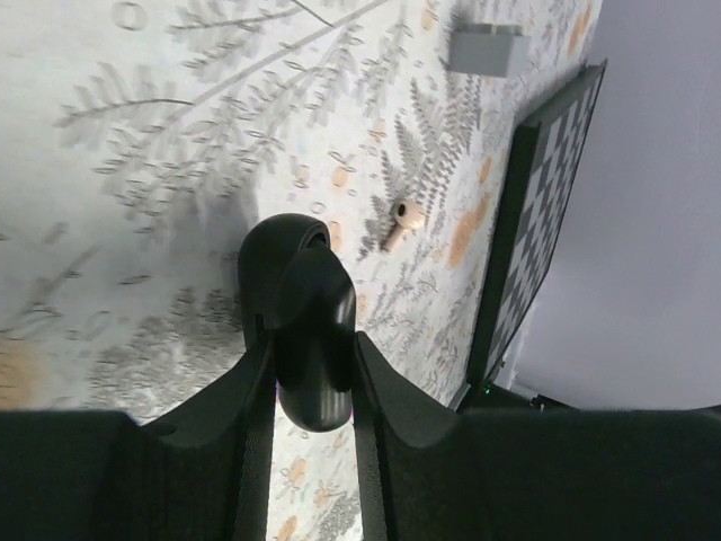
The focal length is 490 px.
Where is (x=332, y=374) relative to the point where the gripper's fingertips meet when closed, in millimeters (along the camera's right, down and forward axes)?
(6, 8, -16)

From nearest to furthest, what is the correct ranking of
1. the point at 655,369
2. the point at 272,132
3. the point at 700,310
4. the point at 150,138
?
the point at 150,138, the point at 272,132, the point at 700,310, the point at 655,369

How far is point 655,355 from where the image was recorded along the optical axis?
32.41 inches

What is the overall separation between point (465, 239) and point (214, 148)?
0.935ft

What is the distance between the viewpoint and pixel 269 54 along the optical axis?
0.474 feet

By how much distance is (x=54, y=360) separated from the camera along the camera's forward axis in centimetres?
11.2

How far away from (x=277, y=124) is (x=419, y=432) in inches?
4.56

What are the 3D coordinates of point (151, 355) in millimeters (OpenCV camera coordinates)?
(-62, 25, 140)

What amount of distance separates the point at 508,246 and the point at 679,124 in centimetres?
35.6

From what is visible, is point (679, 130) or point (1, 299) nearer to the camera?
point (1, 299)

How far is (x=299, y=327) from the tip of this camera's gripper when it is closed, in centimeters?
2.5

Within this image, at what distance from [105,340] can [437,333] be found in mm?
318

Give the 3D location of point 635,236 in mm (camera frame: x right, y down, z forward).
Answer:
(402, -50, 738)

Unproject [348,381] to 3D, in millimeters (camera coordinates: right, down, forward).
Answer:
(-4, 31, 137)

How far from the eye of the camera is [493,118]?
0.358 meters

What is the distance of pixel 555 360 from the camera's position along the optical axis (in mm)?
928

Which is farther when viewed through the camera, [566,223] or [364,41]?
[566,223]

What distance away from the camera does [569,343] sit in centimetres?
89.7

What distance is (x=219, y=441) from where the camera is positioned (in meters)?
0.064

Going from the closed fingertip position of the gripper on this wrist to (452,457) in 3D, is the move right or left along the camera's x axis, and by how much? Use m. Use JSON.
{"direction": "right", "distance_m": 0.022}

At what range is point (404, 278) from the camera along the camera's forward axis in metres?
0.303

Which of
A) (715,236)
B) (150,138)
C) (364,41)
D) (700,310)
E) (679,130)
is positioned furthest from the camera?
(700,310)

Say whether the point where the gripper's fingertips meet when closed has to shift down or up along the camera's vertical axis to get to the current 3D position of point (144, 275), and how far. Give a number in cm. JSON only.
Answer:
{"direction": "up", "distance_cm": 1.9}

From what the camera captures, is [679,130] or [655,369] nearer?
[679,130]

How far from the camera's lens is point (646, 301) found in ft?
2.577

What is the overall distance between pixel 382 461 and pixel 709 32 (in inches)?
27.85

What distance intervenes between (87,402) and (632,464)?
132 mm
